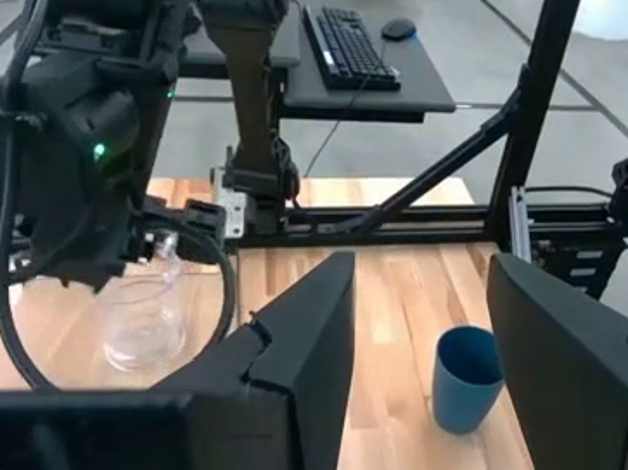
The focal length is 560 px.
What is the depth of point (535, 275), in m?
0.093
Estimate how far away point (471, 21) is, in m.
4.355
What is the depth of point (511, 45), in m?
4.009
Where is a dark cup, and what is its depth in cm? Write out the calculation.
Position in the image: (466, 360)
Edges: (467, 327), (467, 432)
Span in pixels = 432 - 327 = 105 px
Real span: about 11.0 cm
Distance from the camera = focal length * real span / span in pixels = 560 * 11.0 / 105 = 58.7 cm
